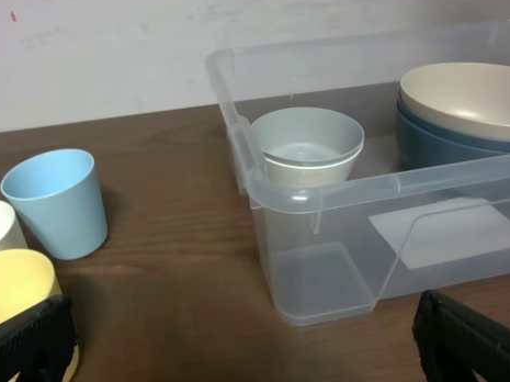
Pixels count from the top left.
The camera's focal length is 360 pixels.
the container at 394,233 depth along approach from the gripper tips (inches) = 4.3
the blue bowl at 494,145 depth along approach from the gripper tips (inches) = 8.5
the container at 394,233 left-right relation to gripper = right
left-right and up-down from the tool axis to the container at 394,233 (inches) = right 3.8, down 1.9
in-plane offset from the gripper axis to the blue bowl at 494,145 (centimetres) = right 22.0, down 3.0
